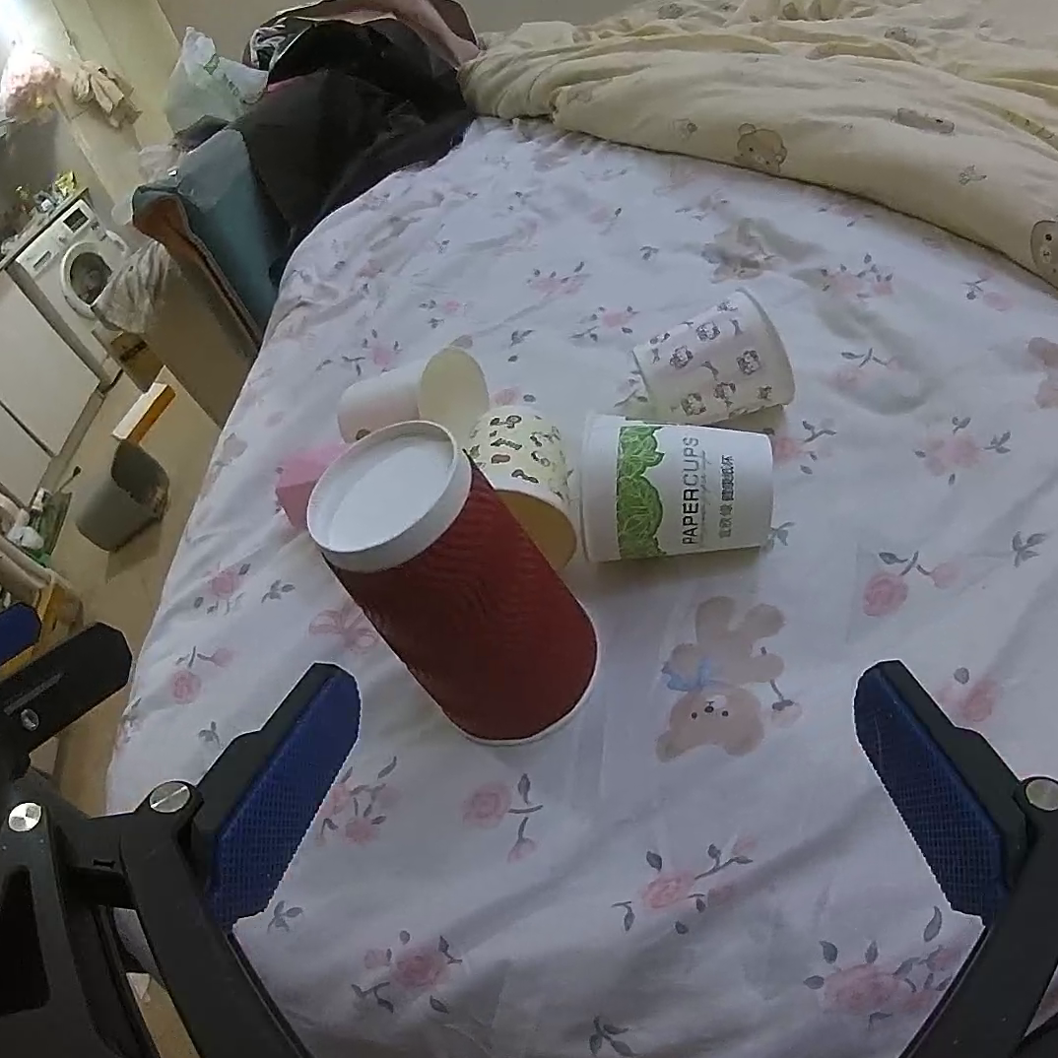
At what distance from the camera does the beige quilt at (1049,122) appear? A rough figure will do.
about 36 cm
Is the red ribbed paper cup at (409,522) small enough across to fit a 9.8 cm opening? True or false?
true
